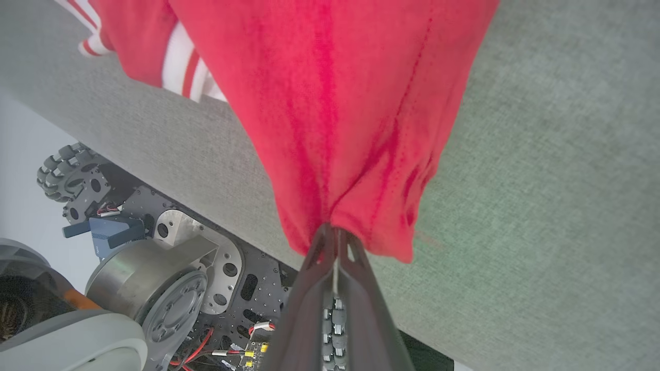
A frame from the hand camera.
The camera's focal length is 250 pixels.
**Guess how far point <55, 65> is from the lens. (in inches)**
Approximately 6.4 in.

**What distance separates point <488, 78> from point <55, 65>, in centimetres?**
Approximately 26.2 cm.

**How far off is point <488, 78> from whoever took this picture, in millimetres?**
103 mm.

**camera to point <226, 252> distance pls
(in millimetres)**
The camera is 376 mm from point <226, 252>.

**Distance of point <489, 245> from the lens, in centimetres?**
I'd say 12.5 cm.

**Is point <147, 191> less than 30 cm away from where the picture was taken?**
No

